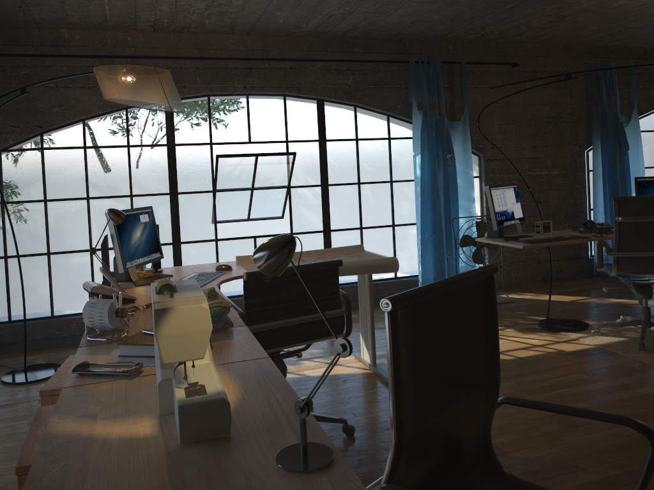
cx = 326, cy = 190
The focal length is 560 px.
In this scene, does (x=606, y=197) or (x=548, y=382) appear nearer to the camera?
(x=548, y=382)

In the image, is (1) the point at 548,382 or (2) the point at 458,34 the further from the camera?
(2) the point at 458,34

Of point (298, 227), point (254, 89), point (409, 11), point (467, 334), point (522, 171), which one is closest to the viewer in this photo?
point (467, 334)

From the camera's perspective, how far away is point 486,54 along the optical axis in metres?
5.69

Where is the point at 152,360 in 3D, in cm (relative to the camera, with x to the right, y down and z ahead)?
(-50, 49, 164)

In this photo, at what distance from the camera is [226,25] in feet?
15.1

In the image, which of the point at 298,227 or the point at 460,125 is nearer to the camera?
the point at 460,125

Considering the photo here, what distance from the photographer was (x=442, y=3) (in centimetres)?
429

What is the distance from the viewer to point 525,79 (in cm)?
584

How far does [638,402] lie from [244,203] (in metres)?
15.6

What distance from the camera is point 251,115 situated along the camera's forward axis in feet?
62.4

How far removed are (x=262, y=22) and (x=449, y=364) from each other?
386 centimetres

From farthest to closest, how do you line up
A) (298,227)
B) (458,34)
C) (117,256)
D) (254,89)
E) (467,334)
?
1. (298,227)
2. (458,34)
3. (254,89)
4. (117,256)
5. (467,334)

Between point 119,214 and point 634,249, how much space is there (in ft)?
10.6

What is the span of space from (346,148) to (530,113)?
1186 cm

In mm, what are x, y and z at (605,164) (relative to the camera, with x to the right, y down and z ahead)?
(2940, -268, 5944)

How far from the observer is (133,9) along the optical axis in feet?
13.3

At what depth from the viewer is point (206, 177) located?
1881 centimetres

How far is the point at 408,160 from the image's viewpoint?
54.3 feet

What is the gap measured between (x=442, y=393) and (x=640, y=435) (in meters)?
1.94

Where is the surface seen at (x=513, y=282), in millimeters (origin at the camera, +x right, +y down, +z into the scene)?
(1926, 950, 5811)

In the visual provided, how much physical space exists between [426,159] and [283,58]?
162 centimetres

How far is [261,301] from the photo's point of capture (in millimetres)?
2463
